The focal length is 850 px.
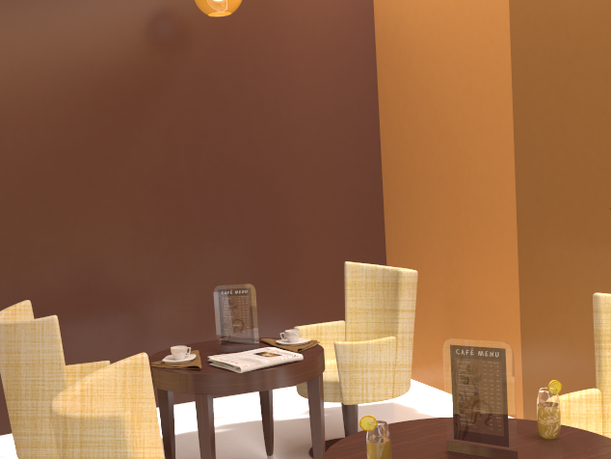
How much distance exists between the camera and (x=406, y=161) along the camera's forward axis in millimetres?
5789

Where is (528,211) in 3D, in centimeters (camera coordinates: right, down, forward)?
(117, -9, 463)

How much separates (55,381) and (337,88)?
10.6ft

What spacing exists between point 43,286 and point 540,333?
2880mm

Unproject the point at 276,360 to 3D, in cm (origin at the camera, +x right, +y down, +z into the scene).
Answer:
(-13, 58, 380)

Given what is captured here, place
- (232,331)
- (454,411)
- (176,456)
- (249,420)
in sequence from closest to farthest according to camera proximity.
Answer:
(454,411), (232,331), (176,456), (249,420)

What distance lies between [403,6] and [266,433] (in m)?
2.90

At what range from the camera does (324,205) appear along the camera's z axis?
5949 millimetres

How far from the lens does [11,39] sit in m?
5.00

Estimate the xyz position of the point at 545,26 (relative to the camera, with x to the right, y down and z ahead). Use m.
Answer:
(1.18, -1.00, 4.42)

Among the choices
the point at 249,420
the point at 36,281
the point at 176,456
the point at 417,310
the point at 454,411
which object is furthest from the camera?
the point at 417,310

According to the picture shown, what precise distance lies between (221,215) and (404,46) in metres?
1.62

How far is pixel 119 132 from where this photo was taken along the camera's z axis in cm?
533

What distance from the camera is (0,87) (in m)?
4.97

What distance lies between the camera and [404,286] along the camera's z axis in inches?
173

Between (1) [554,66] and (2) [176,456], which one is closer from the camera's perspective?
(1) [554,66]

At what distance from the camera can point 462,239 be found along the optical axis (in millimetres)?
5233

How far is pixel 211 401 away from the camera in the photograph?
149 inches

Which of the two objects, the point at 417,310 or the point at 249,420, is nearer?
the point at 249,420

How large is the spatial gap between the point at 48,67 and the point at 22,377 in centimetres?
232

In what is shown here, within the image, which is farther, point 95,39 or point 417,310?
point 417,310

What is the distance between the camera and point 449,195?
533 cm

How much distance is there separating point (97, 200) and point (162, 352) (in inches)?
54.9
